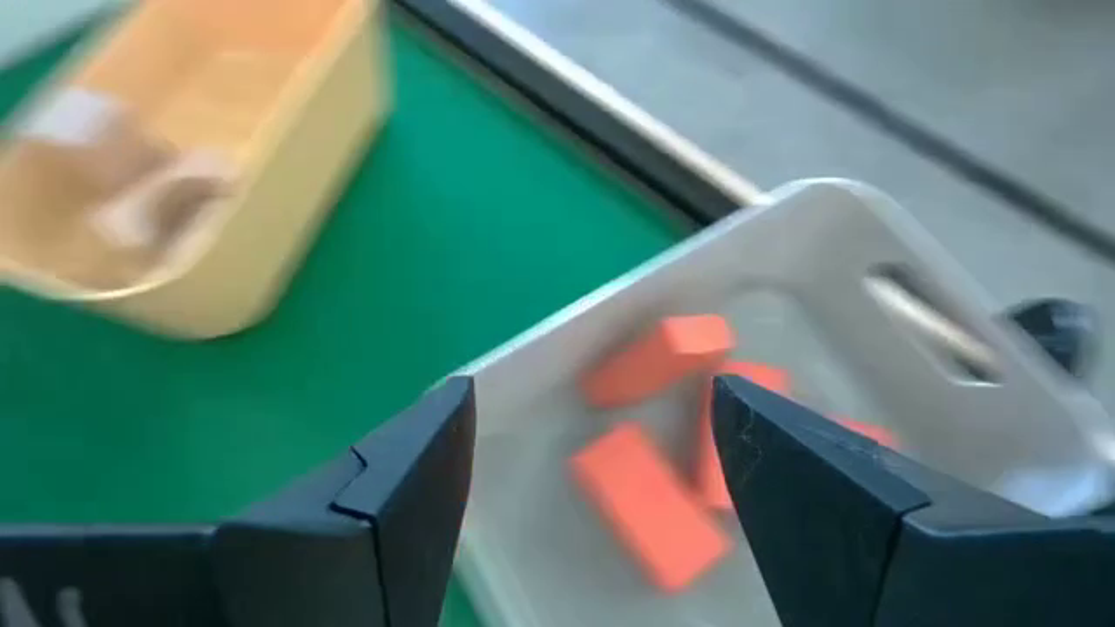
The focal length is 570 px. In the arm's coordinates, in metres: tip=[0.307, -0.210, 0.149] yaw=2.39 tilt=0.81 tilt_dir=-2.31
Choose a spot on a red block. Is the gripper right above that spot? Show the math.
Red block: pixel (668, 532)
Spot straight below the gripper: (582, 503)
Offset right in the image ≈ 0.031 m
Offset up in the image ≈ -0.013 m
Image right, in the arm's axes = (cos(yaw), sin(yaw)) = (cos(2.39), sin(2.39)) = (-0.731, 0.683)
Image up, in the arm's axes = (-sin(yaw), cos(yaw)) = (-0.683, -0.731)
Move = offset right × image right + offset up × image up = 0.031 × (-0.731, 0.683) + (-0.013) × (-0.683, -0.731) = (-0.014, 0.031) m
Goal = tip + move = (0.307, -0.210) + (-0.014, 0.031) = (0.293, -0.179) m
Distance to move = √((-0.014)² + 0.031²) = 0.034 m
Lined up (within 0.02 m)? 0.034 ≥ 0.02, so no
